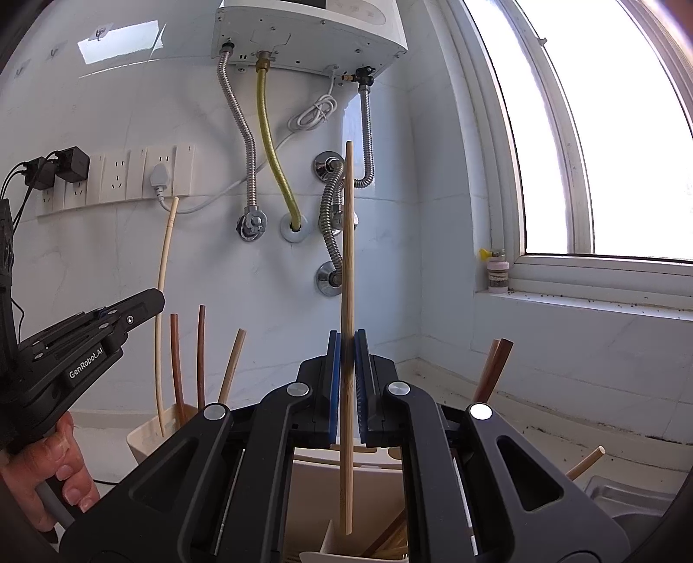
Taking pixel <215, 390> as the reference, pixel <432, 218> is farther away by 14 cm.
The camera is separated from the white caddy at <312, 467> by 13 cm.
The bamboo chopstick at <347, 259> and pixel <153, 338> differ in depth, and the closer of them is the bamboo chopstick at <347, 259>.
